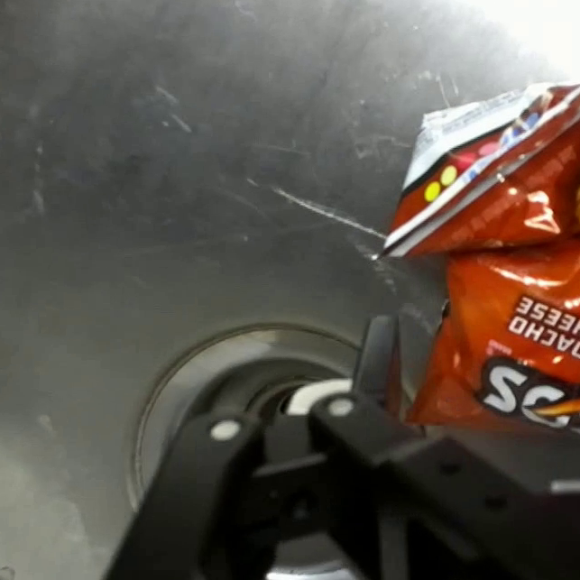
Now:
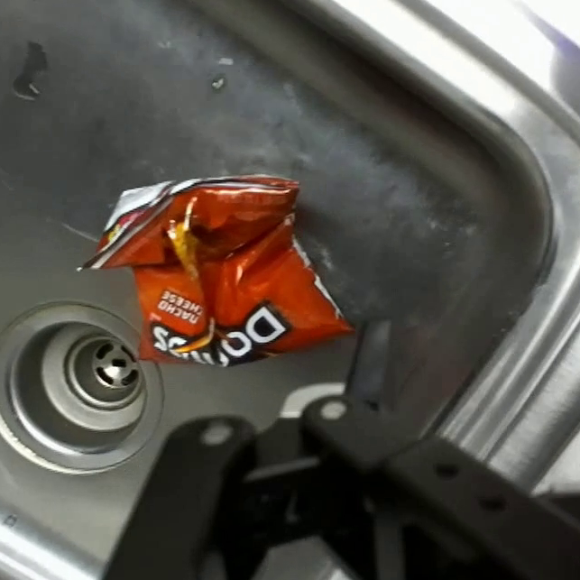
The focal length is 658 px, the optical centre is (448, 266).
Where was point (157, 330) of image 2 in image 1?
[498, 373]
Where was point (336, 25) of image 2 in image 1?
out of view
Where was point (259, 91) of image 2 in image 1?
out of view
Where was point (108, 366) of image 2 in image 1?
hidden
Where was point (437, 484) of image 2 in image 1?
on the gripper
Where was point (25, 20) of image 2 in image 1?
out of view
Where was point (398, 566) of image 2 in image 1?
on the gripper
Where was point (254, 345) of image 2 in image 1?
out of view
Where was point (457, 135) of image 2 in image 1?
out of view
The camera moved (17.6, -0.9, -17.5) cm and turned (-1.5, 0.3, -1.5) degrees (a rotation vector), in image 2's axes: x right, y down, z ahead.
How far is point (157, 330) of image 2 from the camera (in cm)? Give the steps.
In image 1: (498, 373)
Lens distortion: small
With the camera's turn undone = (498, 373) rotated by (1.5, -0.3, 1.5) degrees = (492, 357)
Shift in x = 492 - 157 = 335 px
Pixels from centre = 492 - 448 = 44 px
Depth = (focal length · move right - pixels from centre · move ahead) / shift = (658 · 17.6 - 44 · (-17.5)) / 335 = (11580.8 - (-770)) / 335 = 12350.8 / 335 = 36.9 cm
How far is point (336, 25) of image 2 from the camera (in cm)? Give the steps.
In image 1: out of view, so can't triangulate
Depth ≈ 26.8 cm
